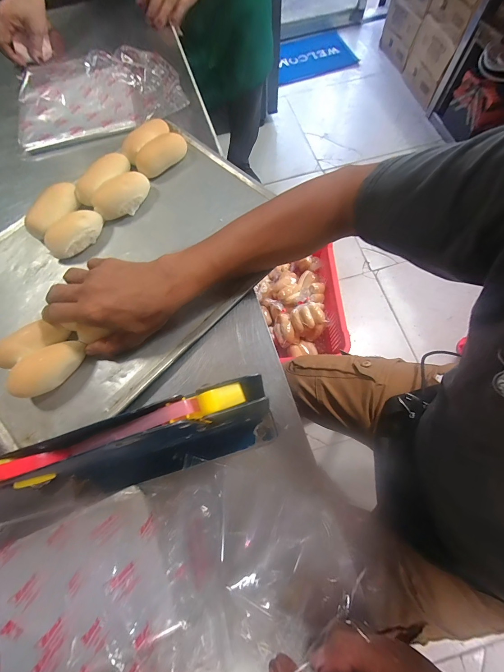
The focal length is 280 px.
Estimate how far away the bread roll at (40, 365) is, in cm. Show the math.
Endpoints: (6, 389), (84, 350)
True size ≈ 9.9 cm
Size in pixels = √((84 - 6)² + (389 - 350)²) = 87 px
Distance from the camera = focal length · true size / size in pixels = 280 · 9.9 / 87 = 31.9 cm
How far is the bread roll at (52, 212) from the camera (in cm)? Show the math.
Endpoints: (26, 229), (75, 186)
True size ≈ 9.2 cm
Size in pixels = √((75 - 26)² + (229 - 186)²) = 65 px
Distance from the camera = focal length · true size / size in pixels = 280 · 9.2 / 65 = 39.6 cm
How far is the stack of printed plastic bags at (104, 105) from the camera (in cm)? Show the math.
Endpoints: (18, 113), (179, 76)
True size ≈ 28.3 cm
Size in pixels = √((179 - 18)² + (113 - 76)²) = 165 px
Distance from the camera = focal length · true size / size in pixels = 280 · 28.3 / 165 = 48.0 cm
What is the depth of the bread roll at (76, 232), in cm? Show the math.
Endpoints: (49, 251), (100, 215)
True size ≈ 8.6 cm
Size in pixels = √((100 - 49)² + (251 - 215)²) = 62 px
Distance from the camera = focal length · true size / size in pixels = 280 · 8.6 / 62 = 38.8 cm
